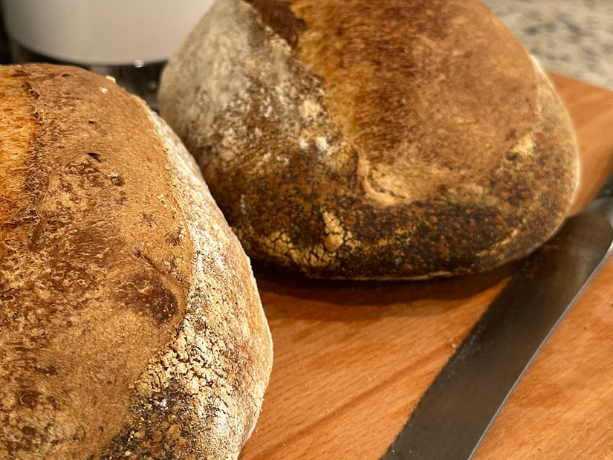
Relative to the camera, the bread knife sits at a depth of 0.491 metres.
